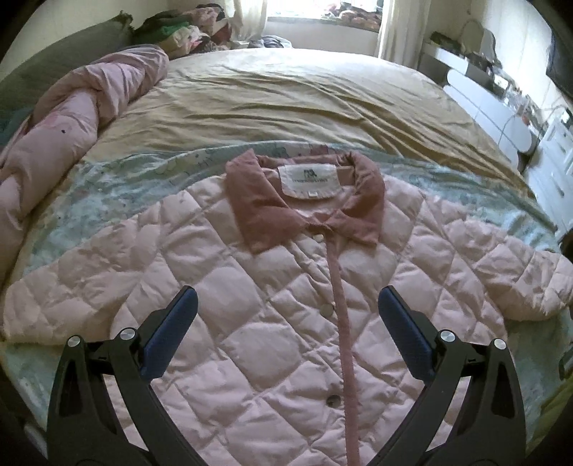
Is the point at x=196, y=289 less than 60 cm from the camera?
Yes.
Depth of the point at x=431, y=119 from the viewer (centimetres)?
I'd estimate 53.3 cm.
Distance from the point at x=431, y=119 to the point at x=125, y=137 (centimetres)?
Close to 95.0 cm.
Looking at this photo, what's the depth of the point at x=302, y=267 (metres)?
The camera is 0.251 m from the point at x=302, y=267.
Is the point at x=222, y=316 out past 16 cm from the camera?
Yes.
